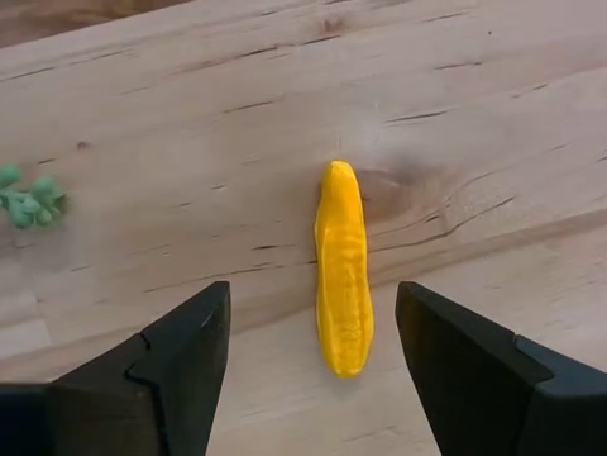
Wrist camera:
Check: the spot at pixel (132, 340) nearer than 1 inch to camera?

No

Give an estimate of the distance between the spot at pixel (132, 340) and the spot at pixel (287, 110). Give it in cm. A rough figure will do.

8

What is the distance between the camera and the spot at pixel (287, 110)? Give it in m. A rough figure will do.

0.12

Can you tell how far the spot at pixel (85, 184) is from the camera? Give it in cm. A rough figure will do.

12

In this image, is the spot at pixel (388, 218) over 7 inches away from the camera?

No

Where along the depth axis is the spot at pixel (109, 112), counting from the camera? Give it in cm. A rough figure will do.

12

